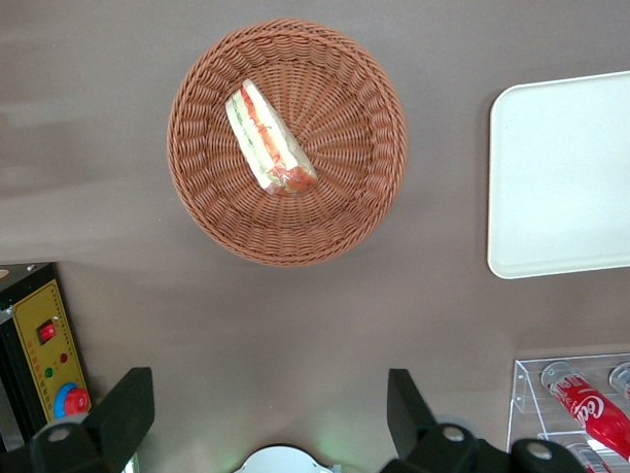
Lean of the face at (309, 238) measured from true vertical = 35 degrees
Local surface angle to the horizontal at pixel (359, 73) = 65 degrees
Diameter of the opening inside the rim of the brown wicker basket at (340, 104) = 273 millimeters
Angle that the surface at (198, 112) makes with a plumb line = 27 degrees
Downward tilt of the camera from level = 73 degrees
